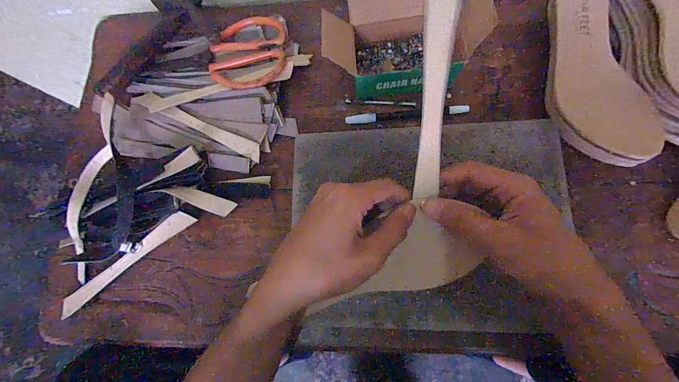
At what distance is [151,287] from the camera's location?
334 millimetres

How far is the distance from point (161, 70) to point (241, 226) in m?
0.227

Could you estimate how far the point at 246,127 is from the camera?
0.342m

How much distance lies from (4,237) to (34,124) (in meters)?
0.138

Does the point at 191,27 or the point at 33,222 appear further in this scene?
the point at 191,27

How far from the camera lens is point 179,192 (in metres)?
0.331

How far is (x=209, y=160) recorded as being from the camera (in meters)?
0.348

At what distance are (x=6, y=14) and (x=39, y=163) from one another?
0.294m

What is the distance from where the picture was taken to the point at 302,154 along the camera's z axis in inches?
13.15

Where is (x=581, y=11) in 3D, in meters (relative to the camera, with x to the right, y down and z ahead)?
(0.266, -0.198, 0.314)

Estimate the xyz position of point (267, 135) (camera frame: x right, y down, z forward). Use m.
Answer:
(-0.087, -0.067, 0.348)

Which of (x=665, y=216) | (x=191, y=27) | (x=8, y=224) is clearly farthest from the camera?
(x=191, y=27)

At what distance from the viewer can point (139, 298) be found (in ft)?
1.085

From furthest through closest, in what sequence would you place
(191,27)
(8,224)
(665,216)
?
(191,27) → (665,216) → (8,224)

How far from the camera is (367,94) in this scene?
352 millimetres

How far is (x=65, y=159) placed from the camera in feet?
1.198

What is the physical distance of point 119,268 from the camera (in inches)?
12.99

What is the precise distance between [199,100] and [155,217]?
0.492ft

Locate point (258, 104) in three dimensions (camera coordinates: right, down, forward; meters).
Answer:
(-0.097, -0.102, 0.340)

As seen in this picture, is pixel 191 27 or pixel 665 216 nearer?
pixel 665 216

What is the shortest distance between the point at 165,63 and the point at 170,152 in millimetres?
116

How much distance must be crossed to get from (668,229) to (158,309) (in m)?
0.552

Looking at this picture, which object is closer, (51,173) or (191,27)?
(51,173)
